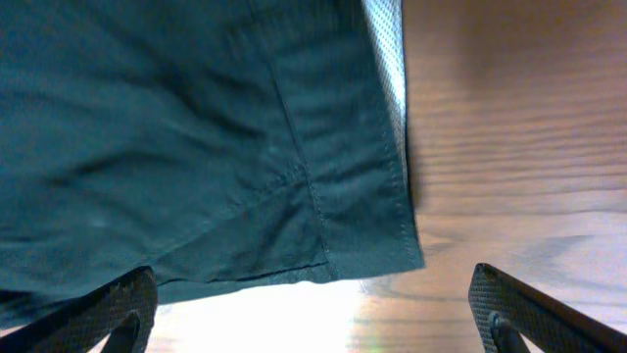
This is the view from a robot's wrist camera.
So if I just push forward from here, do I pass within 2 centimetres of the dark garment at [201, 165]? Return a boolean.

False

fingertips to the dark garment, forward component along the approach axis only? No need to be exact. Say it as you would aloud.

Seven centimetres.

